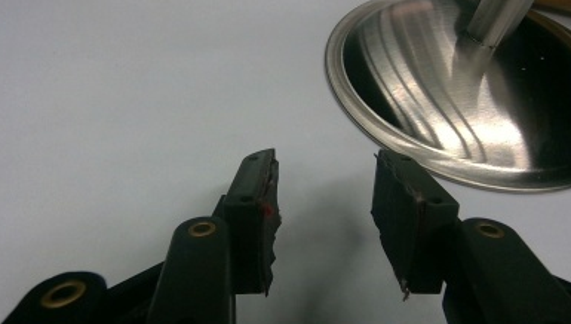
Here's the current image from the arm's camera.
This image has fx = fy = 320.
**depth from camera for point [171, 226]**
116 mm

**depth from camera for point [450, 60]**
155 mm

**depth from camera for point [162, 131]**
142 mm

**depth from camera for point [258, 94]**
154 mm

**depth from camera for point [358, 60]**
161 mm

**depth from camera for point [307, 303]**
100 mm

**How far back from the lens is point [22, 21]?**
192 mm

